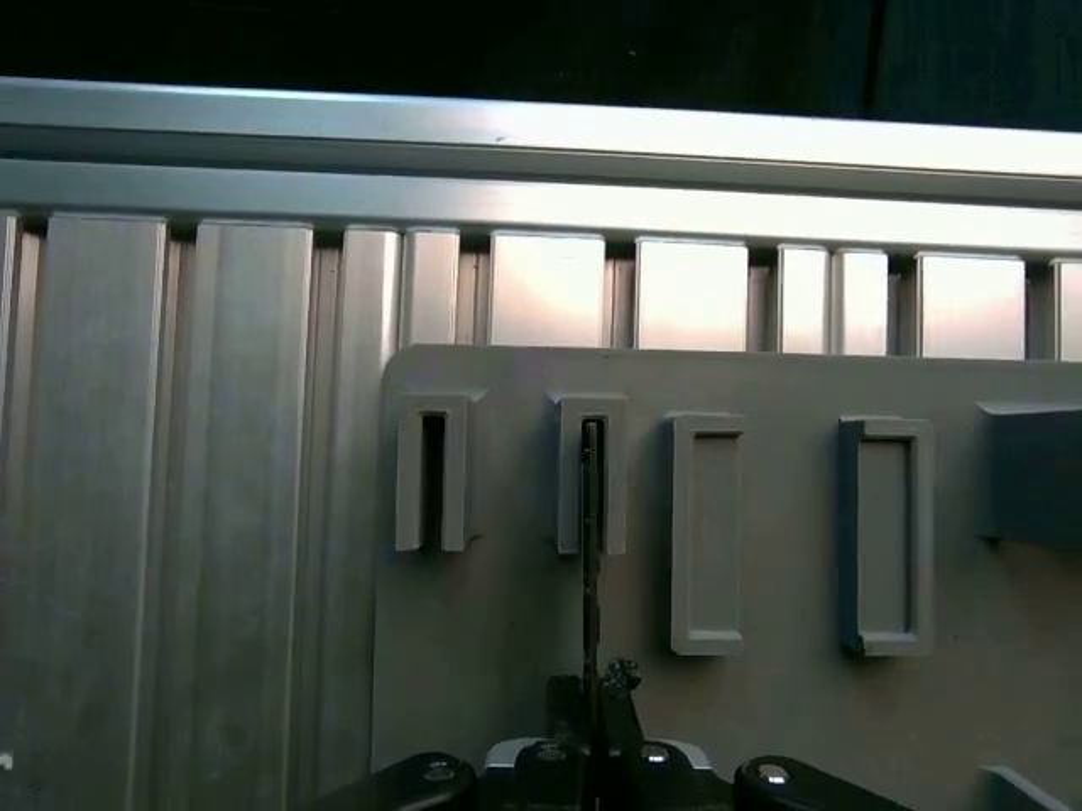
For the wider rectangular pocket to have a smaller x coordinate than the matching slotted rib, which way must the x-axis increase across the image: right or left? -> left
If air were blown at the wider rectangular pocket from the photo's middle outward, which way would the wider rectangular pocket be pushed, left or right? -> right
